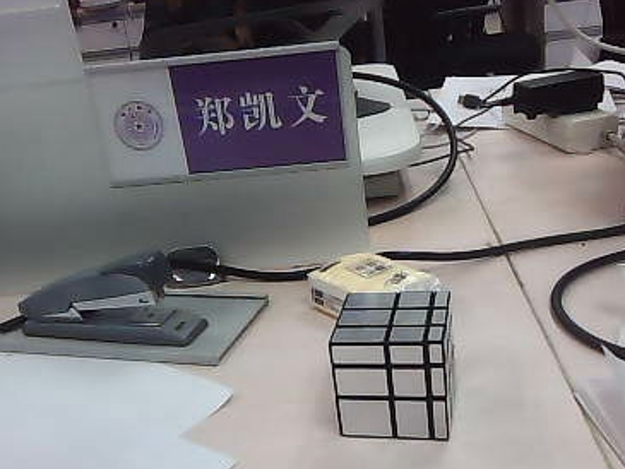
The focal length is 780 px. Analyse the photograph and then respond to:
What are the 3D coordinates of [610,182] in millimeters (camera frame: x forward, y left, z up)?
(714, -270, 47)

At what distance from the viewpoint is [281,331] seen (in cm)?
52.2

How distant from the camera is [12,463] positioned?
16.41 inches

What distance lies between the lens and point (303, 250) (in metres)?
0.619

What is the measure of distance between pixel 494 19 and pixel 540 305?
3.339 meters

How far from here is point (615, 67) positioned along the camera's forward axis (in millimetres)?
898

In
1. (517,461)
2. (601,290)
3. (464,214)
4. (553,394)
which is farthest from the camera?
(464,214)

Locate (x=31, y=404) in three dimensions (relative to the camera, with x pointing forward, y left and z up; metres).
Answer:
(0.472, 0.172, -0.104)

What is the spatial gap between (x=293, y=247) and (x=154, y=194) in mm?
115

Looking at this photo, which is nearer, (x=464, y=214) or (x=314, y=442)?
(x=314, y=442)

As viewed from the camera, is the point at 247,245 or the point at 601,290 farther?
the point at 247,245

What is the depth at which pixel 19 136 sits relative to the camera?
592 millimetres

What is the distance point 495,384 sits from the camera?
43.1 cm

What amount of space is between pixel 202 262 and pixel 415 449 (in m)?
0.277

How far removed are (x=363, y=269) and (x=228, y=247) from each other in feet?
0.450

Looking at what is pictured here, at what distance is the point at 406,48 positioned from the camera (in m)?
3.386

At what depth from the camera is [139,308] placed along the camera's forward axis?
1.757 ft

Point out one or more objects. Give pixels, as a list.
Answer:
- silver mirror cube (391, 365)
